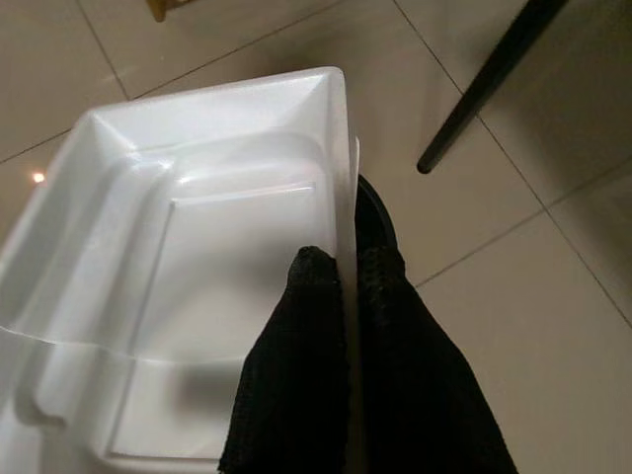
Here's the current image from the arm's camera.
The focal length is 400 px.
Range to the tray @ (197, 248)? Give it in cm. Its depth is about 15.7 cm.
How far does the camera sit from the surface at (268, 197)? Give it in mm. It's roughly 162 mm from the lens.
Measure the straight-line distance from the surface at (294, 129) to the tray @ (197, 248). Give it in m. About 0.060 m, straight-line.
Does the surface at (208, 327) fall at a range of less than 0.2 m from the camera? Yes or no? Yes.
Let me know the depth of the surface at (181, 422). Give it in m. Roughly 0.123 m from the viewpoint.
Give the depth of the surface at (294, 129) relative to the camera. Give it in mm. About 155 mm from the camera.
